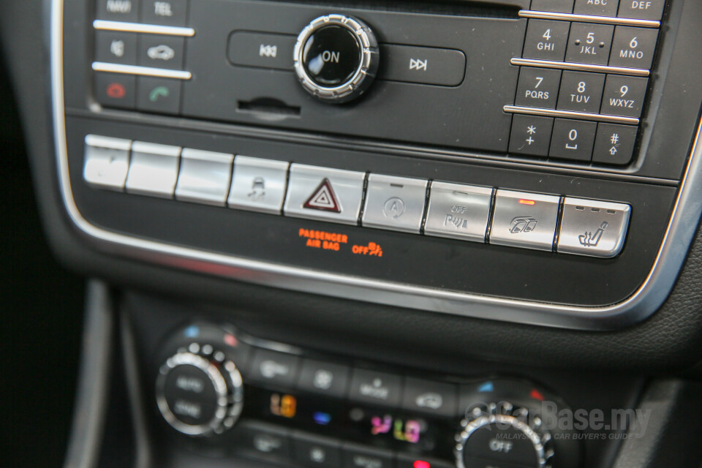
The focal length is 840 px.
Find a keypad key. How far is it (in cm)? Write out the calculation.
Pixel: (580, 91)
Edges: (558, 99), (604, 84)
Apparent size = sqrt((604 - 558)^2 + (99 - 84)^2) = 48 px
Real size: about 1.5 cm
Depth = focal length * real size / apparent size = 840 * 1.5 / 48 = 26.2 cm
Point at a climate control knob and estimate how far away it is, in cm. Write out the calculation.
Pixel: (199, 391)
Edges: (180, 350), (219, 433)
Apparent size = sqrt((219 - 180)^2 + (433 - 350)^2) = 92 px
Real size: about 3.4 cm
Depth = focal length * real size / apparent size = 840 * 3.4 / 92 = 31.0 cm
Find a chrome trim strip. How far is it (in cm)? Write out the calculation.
Pixel: (577, 66)
Edges: (510, 61), (650, 73)
Apparent size = sqrt((650 - 510)^2 + (73 - 61)^2) = 141 px
Real size: about 4.3 cm
Depth = focal length * real size / apparent size = 840 * 4.3 / 141 = 25.6 cm
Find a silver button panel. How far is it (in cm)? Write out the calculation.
Pixel: (350, 193)
Edges: (87, 160), (624, 233)
Apparent size = sqrt((624 - 87)^2 + (233 - 160)^2) = 542 px
Real size: about 17.7 cm
Depth = focal length * real size / apparent size = 840 * 17.7 / 542 = 27.4 cm
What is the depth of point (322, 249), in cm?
28.4
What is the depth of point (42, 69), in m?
0.30
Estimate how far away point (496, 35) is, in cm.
26.1
